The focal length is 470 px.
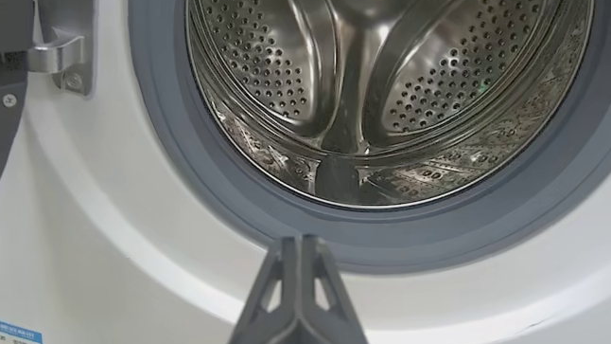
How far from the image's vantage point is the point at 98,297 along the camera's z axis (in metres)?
0.411

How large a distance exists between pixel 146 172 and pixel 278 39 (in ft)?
1.296

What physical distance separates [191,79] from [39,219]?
166mm

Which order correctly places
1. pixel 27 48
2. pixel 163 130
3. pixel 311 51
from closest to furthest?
pixel 27 48 → pixel 163 130 → pixel 311 51

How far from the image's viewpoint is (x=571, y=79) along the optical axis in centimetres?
35.6

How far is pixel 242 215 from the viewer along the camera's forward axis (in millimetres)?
374

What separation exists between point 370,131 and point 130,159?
0.459 metres

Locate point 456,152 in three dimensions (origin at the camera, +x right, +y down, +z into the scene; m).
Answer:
(0.225, -0.028, 0.703)

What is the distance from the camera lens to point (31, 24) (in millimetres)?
267

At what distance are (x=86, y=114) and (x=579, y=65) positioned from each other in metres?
0.363

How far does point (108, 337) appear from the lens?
1.439 ft

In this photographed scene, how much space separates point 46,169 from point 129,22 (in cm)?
12.8

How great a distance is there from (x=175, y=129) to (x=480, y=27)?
0.492 m

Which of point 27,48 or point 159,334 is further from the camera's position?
point 159,334

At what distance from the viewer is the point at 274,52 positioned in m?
0.710

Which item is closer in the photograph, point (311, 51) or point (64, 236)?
point (64, 236)

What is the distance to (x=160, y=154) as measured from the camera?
35.6 centimetres

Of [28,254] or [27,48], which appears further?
[28,254]

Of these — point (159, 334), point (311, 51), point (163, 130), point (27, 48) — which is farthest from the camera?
point (311, 51)

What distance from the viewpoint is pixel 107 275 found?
395mm

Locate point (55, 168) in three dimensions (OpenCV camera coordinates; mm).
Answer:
(-186, -2, 347)

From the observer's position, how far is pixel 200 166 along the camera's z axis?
0.357 meters

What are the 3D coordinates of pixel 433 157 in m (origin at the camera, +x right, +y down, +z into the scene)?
(0.197, -0.020, 0.722)
